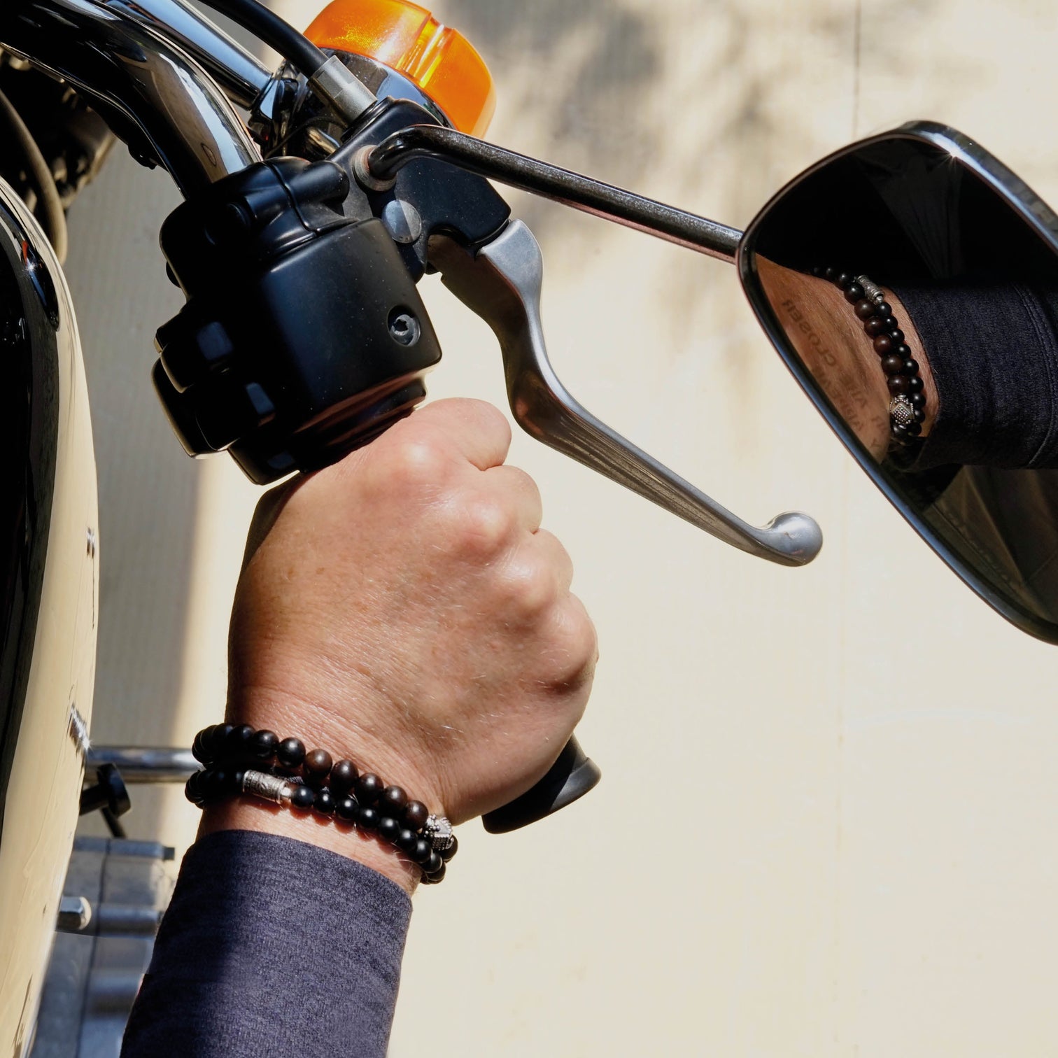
The estimated width of the mirror stem is nine millimetres.
Along the camera's viewing axis, the throttle grip is five hundred twenty-six millimetres out.
